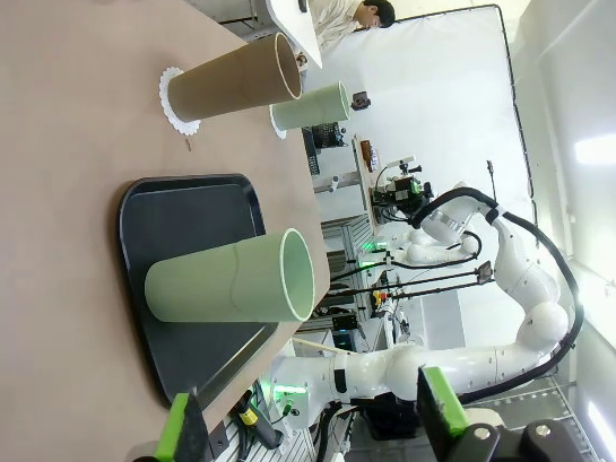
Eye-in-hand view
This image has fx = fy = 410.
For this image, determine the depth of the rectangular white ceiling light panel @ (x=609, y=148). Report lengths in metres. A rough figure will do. around 2.56m
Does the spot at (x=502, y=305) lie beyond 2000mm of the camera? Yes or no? yes
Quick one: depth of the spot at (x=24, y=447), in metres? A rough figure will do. around 0.21m
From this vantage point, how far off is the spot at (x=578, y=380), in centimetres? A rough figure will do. around 341cm
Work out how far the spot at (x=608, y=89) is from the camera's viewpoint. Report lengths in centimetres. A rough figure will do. around 239cm
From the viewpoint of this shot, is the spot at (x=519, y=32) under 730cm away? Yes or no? yes
